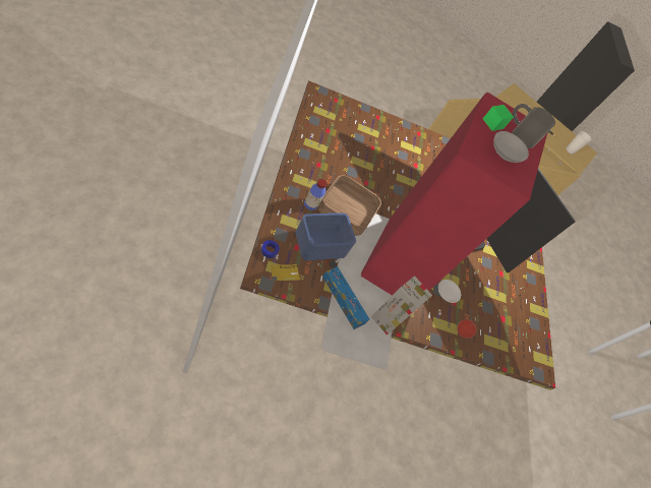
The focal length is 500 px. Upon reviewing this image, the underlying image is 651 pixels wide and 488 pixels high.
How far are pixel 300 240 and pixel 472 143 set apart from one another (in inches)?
24.58

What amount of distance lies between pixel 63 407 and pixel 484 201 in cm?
173.5

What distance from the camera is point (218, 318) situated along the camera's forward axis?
2.311 meters

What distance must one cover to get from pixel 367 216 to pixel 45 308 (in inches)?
55.81

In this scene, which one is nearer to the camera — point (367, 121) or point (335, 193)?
point (335, 193)

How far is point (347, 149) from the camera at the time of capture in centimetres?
189.5

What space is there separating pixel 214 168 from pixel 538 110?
1.923 m

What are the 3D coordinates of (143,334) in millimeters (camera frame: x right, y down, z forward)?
(-790, 396, 2162)

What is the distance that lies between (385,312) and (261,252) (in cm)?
41.6

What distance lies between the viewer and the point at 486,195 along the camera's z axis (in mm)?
1178

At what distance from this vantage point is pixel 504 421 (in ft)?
8.266

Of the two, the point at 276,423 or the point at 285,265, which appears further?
the point at 276,423

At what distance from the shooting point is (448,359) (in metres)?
2.604

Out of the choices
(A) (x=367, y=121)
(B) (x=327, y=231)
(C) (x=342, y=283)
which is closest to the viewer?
(C) (x=342, y=283)

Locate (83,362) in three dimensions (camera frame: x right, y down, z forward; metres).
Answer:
(-0.986, 0.484, 2.027)

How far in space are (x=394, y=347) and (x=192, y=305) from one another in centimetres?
102.3

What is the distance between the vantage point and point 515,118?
1.247 meters

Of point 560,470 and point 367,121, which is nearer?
point 367,121

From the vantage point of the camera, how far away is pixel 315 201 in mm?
1645

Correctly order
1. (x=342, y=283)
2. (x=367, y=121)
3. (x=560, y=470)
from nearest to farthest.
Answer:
1. (x=342, y=283)
2. (x=367, y=121)
3. (x=560, y=470)

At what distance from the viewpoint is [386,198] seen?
1.827 metres

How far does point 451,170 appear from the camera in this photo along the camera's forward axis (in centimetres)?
117.1

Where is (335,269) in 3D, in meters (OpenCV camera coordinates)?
(0.030, 0.080, 1.540)
